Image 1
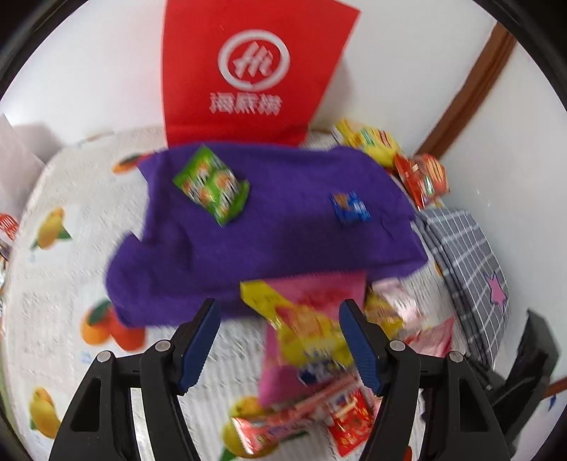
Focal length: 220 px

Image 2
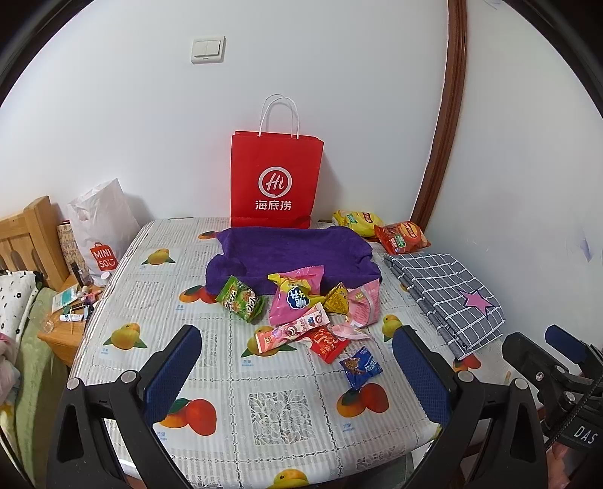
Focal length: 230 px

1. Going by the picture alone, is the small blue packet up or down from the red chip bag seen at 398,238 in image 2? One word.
down
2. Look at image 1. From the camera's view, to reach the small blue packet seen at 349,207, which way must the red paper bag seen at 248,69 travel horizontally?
right
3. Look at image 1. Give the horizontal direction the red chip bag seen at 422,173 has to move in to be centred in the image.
left
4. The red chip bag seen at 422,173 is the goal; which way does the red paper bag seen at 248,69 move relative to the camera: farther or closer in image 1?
farther
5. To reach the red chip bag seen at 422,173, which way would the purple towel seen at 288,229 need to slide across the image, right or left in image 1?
right
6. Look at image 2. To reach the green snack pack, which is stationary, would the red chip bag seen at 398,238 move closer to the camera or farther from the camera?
closer
